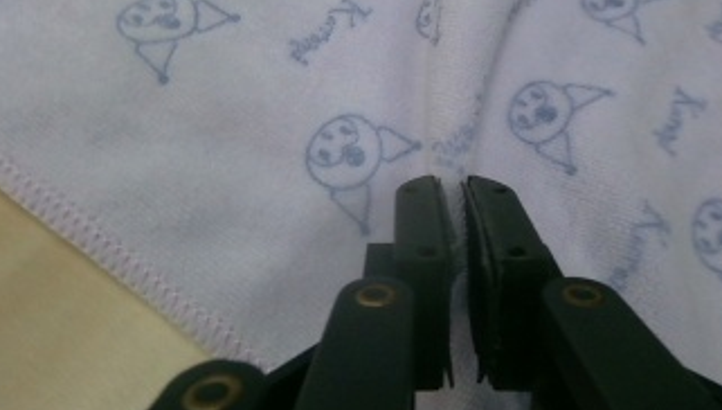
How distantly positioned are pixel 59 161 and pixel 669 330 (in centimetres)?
13.8

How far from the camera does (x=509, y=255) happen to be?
0.250 feet

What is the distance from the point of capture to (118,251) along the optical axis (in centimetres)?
10.3

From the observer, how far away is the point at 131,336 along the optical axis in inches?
4.07

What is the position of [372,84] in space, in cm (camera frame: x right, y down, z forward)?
(0.3, -3.3, 13.0)

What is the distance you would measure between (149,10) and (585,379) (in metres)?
0.132

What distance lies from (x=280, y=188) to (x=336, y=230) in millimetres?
17

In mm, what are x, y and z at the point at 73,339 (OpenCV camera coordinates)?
(-68, 32, 123)

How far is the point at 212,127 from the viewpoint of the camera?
12.0 cm

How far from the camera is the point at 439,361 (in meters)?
0.078

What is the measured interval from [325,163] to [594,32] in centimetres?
10.6

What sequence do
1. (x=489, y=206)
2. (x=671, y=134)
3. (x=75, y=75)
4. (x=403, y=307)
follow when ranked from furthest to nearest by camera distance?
(x=671, y=134), (x=75, y=75), (x=489, y=206), (x=403, y=307)

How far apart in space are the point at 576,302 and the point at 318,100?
3.32 inches

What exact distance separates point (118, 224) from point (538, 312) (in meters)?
0.085

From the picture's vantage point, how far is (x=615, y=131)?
0.432ft

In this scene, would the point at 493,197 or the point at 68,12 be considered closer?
the point at 493,197

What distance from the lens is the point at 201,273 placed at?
102mm

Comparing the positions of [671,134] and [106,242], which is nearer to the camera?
[106,242]

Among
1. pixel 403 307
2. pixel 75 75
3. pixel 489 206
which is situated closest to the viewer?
pixel 403 307

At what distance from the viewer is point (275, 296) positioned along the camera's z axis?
0.102 m

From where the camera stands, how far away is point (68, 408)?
0.119m

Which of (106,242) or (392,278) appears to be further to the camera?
(106,242)

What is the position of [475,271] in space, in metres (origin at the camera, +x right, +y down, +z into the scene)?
(0.021, 0.012, 0.086)
